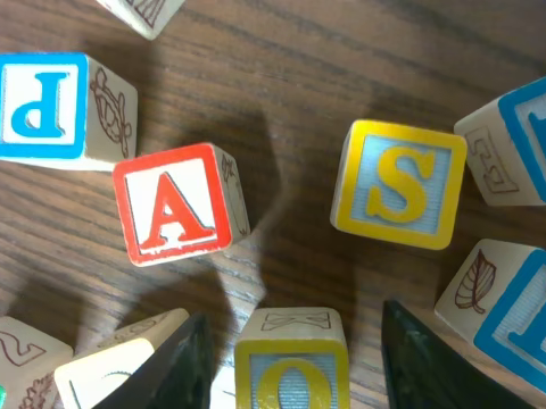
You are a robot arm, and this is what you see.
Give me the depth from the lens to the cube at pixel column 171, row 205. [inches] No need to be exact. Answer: 4
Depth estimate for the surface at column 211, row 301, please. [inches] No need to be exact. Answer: 5
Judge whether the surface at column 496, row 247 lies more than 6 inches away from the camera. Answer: no
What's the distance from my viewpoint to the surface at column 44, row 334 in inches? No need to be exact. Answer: 5
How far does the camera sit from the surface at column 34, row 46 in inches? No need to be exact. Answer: 5
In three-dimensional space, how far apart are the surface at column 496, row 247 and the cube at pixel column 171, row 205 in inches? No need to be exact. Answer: 4
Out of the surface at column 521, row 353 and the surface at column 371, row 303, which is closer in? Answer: surface at column 521, row 353
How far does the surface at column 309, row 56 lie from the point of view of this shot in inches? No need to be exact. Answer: 5
